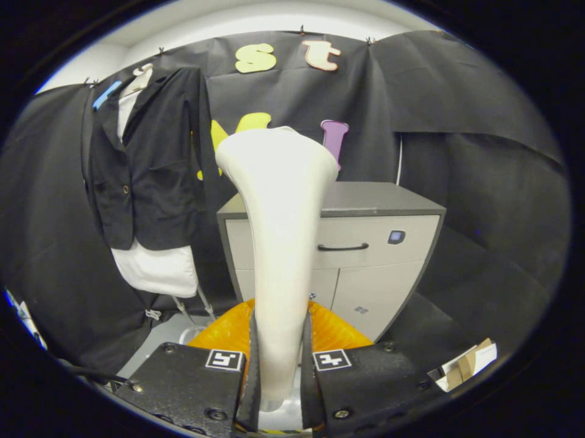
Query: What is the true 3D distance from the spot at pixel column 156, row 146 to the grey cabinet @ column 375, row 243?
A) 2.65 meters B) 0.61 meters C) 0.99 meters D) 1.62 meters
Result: B
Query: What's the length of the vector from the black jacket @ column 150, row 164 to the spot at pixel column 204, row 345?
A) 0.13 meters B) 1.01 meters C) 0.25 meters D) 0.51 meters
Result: D
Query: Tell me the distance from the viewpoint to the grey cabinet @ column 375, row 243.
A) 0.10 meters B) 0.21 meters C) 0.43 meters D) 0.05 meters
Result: C
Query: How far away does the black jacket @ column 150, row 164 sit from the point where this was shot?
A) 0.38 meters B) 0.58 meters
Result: A
